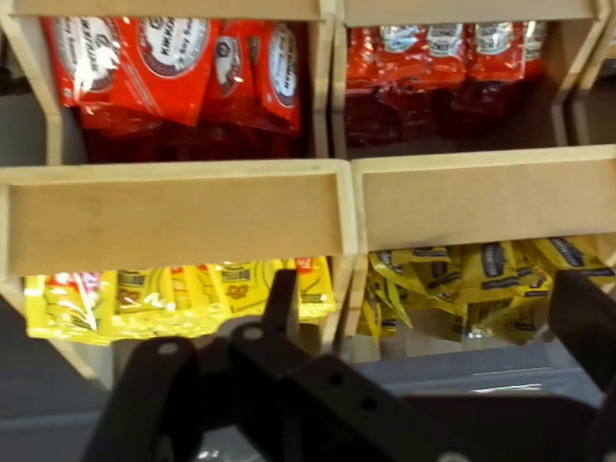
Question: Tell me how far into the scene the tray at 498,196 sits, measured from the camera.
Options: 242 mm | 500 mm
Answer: 242 mm

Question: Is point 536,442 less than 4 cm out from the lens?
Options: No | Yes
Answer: No

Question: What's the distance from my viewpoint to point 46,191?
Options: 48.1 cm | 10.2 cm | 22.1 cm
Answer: 22.1 cm

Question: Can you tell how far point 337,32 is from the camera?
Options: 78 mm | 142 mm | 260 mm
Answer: 260 mm

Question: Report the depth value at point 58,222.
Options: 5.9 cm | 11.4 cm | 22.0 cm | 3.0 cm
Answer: 22.0 cm

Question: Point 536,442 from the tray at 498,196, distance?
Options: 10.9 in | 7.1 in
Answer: 7.1 in

